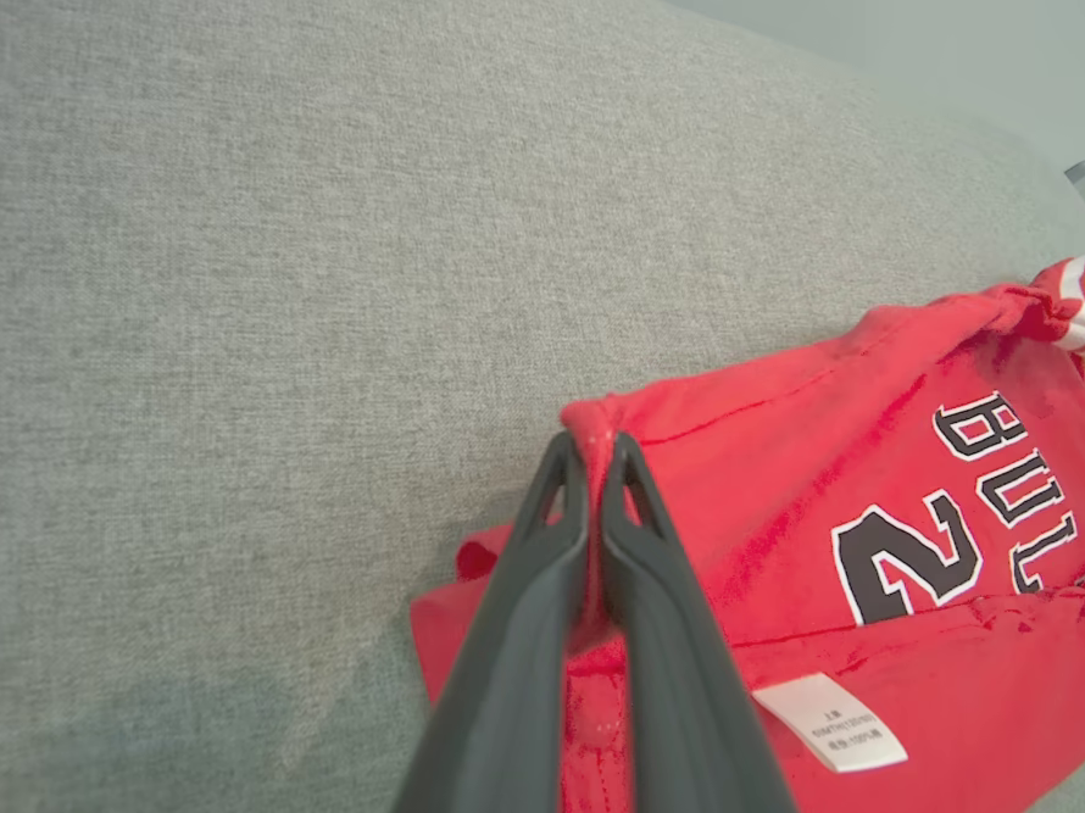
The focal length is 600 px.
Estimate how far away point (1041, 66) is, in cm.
79.1
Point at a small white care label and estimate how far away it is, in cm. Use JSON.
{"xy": [829, 719], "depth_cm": 16.2}
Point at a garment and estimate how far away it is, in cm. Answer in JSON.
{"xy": [911, 502], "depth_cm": 23.7}
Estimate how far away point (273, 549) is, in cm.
14.0
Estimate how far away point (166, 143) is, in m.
0.164
